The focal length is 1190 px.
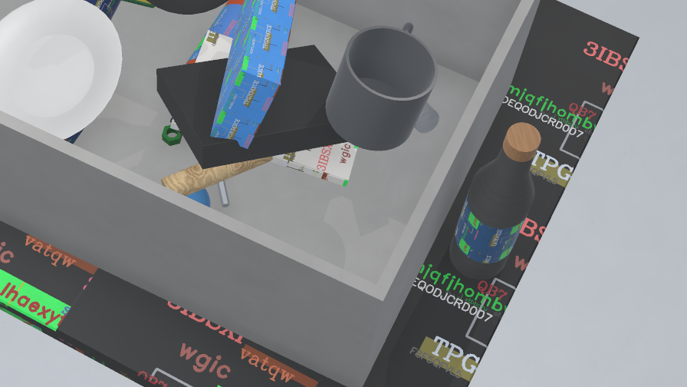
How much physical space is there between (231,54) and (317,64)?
0.10 metres

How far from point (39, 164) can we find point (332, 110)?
0.28 m

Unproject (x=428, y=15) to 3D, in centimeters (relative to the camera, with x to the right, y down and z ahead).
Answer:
(9.1, -19.1, 128.4)

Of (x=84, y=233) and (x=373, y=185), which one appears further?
(x=373, y=185)

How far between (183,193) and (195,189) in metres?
0.01

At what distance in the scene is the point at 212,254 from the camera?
41.01 inches

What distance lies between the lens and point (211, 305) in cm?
114.5

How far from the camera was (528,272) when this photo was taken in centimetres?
228.6

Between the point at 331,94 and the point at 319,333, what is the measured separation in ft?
0.74

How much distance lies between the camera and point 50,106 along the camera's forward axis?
1165mm

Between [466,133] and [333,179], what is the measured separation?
193 mm

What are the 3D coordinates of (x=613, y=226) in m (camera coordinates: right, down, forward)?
(0.531, 0.066, 2.347)

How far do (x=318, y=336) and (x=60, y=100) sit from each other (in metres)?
0.34

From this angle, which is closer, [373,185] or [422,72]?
[422,72]

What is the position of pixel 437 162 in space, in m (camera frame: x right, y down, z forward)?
(0.101, -0.033, 1.284)

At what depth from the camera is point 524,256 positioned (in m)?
1.24

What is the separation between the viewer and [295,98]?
46.21 inches

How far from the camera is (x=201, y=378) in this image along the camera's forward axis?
1.15 metres

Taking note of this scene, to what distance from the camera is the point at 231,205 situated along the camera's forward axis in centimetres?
124.0

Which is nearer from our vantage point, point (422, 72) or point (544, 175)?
point (422, 72)

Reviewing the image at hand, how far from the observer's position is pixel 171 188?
1.16m
